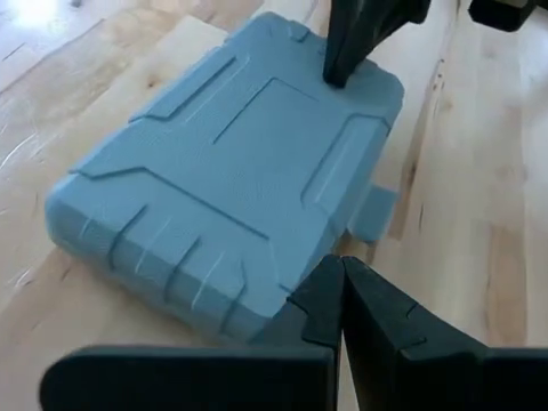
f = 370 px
The image puts the surface at column 493, row 166 at a depth of 29 cm.
In camera coordinates, the surface at column 38, row 244 has a depth of 20 cm.
From the camera's viewpoint, the closer of the surface at column 11, row 336 and the surface at column 404, row 316 is the surface at column 404, row 316.
